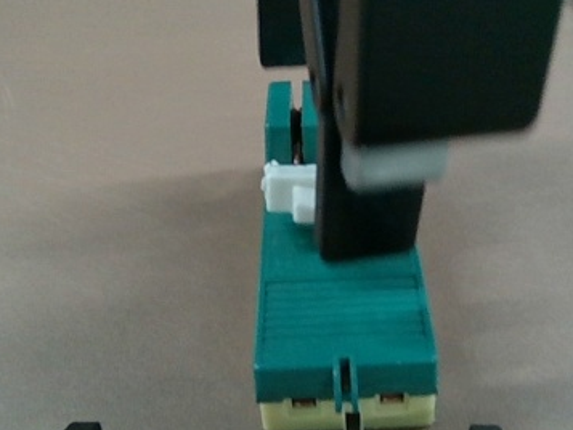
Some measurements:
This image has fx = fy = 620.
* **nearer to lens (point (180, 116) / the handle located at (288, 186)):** the handle located at (288, 186)
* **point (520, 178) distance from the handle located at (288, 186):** 114mm
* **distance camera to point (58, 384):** 181mm
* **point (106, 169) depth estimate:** 261mm
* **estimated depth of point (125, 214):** 236mm
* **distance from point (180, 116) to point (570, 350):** 192mm
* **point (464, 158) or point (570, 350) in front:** point (570, 350)
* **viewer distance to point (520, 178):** 232mm
